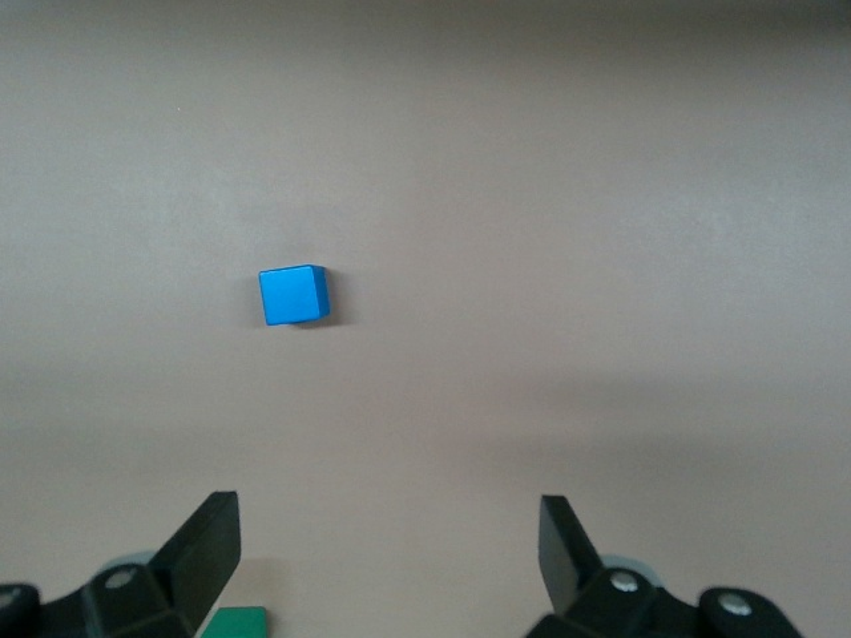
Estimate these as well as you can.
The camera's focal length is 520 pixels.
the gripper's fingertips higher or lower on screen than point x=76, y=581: Higher.
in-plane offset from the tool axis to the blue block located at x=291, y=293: Left by 107 mm, then up by 50 mm.
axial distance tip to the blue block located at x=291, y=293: 298 mm.
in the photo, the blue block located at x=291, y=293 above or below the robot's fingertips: Above.
